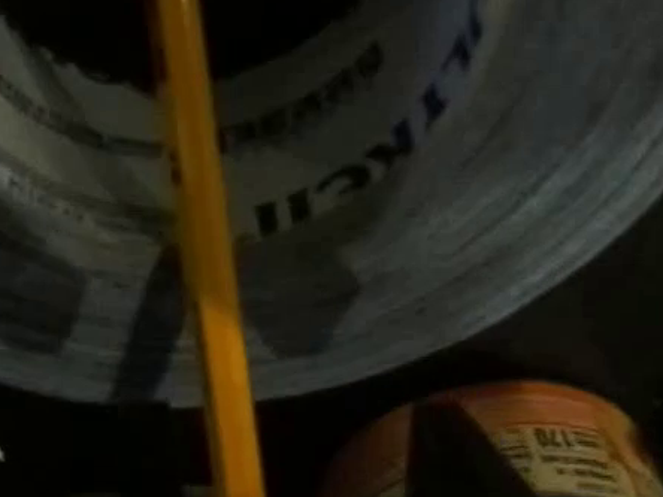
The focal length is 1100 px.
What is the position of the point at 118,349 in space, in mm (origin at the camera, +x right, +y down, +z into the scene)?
(-37, 18, 189)

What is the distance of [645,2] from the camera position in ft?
0.515

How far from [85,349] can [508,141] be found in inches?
3.03

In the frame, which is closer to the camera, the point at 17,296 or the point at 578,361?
the point at 17,296

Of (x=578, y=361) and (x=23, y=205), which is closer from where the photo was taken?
(x=23, y=205)

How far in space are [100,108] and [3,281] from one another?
0.038 m

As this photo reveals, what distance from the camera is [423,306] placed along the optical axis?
0.617 ft

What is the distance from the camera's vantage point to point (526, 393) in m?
0.277

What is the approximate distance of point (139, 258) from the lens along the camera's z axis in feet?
0.574

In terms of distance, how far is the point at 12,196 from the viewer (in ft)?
0.542

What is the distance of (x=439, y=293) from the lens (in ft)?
0.611

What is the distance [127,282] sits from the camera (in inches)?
6.97

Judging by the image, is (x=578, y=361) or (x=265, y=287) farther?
(x=578, y=361)

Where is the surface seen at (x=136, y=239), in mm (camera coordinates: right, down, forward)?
(-31, -2, 174)

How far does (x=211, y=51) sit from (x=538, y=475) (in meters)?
0.122

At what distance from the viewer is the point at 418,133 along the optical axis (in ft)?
0.561
